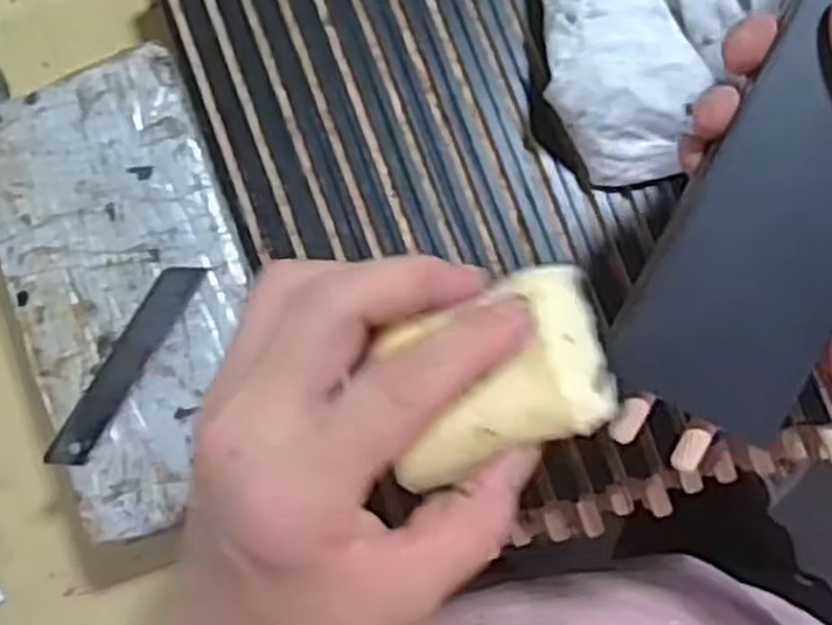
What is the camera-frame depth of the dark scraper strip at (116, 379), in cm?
39.3
